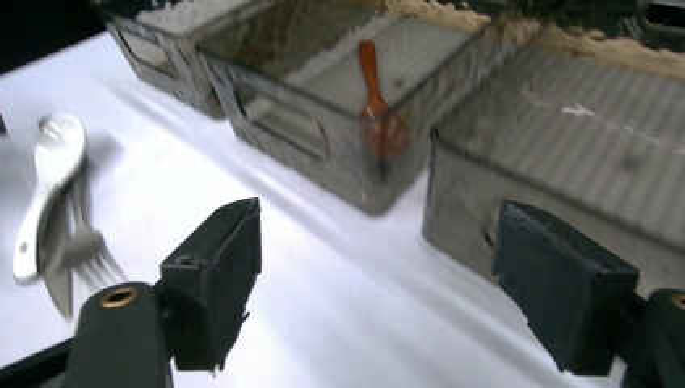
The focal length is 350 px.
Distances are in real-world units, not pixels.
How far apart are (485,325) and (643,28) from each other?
277 mm

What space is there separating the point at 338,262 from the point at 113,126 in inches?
10.33

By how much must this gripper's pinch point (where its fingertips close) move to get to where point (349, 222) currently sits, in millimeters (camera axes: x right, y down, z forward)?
(-4, 11, 105)

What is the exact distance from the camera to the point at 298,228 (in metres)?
0.219

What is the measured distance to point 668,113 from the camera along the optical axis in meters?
0.247

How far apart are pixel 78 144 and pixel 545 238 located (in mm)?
318

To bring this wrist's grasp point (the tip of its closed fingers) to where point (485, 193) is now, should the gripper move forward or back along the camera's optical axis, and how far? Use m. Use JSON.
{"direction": "forward", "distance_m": 0.032}

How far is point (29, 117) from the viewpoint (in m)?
0.350

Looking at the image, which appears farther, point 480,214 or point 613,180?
point 613,180

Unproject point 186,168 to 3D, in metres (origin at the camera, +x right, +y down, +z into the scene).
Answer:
(-0.120, -0.019, 0.271)

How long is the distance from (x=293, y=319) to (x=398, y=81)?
222 millimetres

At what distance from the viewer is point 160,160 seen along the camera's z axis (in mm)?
282

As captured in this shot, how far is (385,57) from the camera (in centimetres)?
34.1

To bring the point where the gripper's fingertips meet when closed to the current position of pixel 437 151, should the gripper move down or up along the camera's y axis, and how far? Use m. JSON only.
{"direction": "up", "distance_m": 0.025}

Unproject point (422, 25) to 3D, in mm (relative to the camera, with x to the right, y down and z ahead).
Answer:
(86, -182, 376)

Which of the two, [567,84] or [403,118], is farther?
[567,84]

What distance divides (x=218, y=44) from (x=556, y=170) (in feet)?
0.799

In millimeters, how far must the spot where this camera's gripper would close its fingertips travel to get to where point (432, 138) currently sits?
55

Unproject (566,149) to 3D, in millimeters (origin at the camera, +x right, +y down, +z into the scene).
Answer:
(151, -30, 236)

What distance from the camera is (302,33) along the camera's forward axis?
300 mm

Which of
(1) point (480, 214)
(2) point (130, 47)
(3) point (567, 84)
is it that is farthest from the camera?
(2) point (130, 47)

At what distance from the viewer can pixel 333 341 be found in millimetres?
172

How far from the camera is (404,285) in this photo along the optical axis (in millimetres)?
186

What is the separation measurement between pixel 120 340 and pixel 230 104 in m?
0.223

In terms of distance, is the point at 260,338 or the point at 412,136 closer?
the point at 260,338

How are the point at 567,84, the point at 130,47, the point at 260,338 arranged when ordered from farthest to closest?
the point at 130,47
the point at 567,84
the point at 260,338

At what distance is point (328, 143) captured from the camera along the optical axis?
0.641 feet
